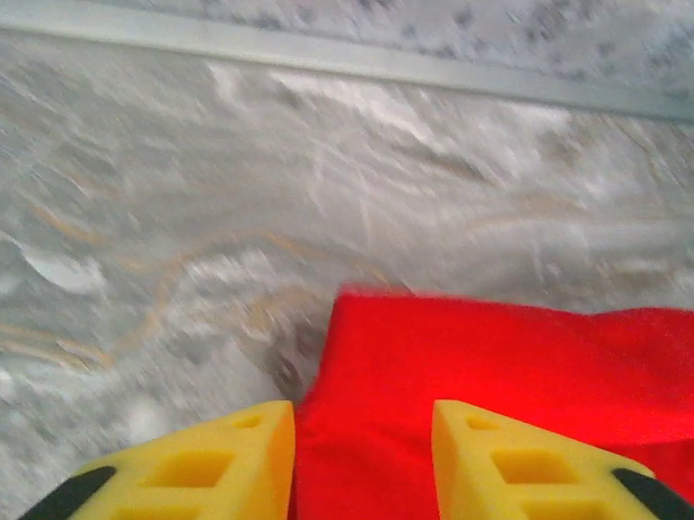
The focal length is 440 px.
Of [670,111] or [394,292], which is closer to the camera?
[394,292]

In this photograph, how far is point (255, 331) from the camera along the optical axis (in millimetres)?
193

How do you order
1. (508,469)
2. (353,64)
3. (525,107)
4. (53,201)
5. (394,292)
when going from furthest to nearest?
(525,107)
(353,64)
(394,292)
(53,201)
(508,469)

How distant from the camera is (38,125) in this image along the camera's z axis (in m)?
0.185

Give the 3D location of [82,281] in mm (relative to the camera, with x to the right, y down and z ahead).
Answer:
(-105, 8, 176)

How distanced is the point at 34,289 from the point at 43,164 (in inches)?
2.04

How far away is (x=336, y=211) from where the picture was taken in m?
0.219

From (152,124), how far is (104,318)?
88 millimetres

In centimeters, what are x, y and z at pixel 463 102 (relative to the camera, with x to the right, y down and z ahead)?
(7.0, -9.5, 26.3)

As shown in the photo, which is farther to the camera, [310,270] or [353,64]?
[353,64]

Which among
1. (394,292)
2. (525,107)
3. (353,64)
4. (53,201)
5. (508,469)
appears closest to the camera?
(508,469)

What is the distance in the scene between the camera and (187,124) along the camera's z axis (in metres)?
0.205

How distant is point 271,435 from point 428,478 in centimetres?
13.5

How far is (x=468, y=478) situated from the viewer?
0.209 feet

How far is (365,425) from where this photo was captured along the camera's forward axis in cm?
18.3

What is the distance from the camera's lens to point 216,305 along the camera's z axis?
0.191 meters

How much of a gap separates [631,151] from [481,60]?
12.6 centimetres

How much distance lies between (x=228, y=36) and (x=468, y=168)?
14.7 centimetres

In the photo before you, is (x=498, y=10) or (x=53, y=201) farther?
(x=498, y=10)

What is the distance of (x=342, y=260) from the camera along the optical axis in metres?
0.214

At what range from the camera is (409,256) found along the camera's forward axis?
22.6 cm

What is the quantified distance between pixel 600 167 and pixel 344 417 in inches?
9.35

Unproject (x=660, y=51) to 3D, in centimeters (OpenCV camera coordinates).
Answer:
(22.0, -14.7, 30.2)
